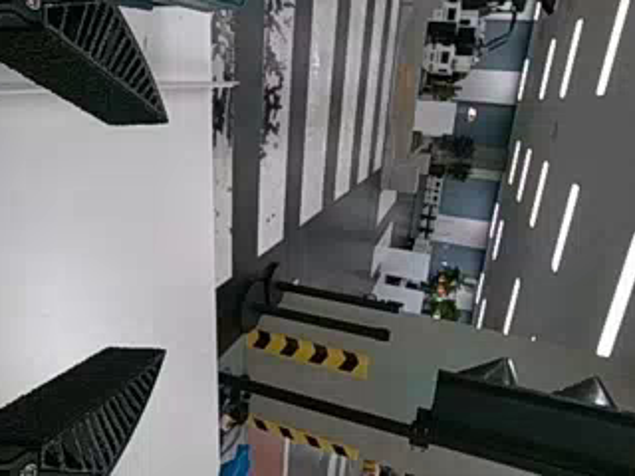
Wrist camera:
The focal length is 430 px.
Input: How far is point (262, 375) from where the picture was taken?
A) 1.6 metres
B) 4.9 metres
C) 2.8 metres
D) 0.9 metres
Output: C) 2.8 metres
Input: Estimate the real-world distance between point (538, 173) and point (427, 375).
A) 7.3 metres
B) 3.6 metres
Output: A) 7.3 metres
Input: From where this photo was taken, how far away is point (538, 173)?
A) 8.4 metres
B) 14.3 metres
Output: A) 8.4 metres
Input: Does point (48, 102) appear deeper in the image than point (427, 375)?
A) No
B) Yes
Output: A) No
Input: Need to know how much deeper point (362, 189) is than point (487, 352).
A) 6.5 metres
B) 10.3 metres
C) 2.6 metres
D) 4.1 metres
Output: C) 2.6 metres
